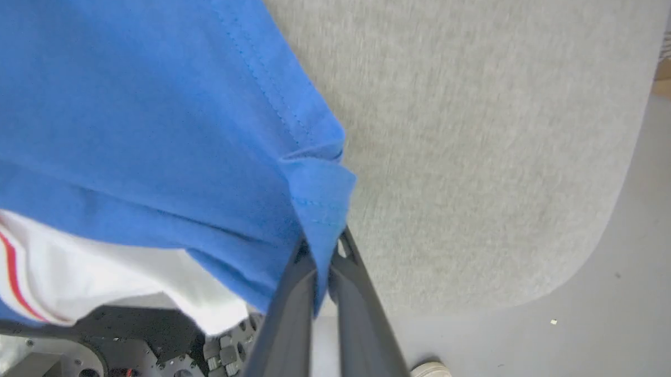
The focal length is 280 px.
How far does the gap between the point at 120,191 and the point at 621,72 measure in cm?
26.5

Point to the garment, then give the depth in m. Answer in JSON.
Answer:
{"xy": [137, 114], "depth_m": 0.112}

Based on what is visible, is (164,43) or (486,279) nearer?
(164,43)

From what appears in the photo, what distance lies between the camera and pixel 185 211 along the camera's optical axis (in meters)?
0.111

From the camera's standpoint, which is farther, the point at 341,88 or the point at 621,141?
the point at 621,141

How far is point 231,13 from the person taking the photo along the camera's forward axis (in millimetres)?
112

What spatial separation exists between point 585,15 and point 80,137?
9.75 inches

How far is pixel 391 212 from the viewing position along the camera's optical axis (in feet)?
0.482

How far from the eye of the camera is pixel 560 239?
0.554 ft

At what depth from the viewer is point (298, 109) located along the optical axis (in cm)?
12.0

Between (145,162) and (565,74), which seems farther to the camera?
(565,74)

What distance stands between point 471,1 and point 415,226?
112 mm

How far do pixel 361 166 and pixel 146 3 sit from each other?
0.110 metres

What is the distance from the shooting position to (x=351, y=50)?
0.417 ft

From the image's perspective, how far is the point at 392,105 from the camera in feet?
0.444

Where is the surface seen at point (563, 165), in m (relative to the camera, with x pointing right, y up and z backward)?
(0.131, 0.013, -0.158)

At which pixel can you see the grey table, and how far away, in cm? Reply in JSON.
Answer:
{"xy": [472, 142], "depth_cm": 14.6}

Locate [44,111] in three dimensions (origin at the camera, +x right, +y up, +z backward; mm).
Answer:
(-111, 30, -98)

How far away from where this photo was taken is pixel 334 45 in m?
0.125
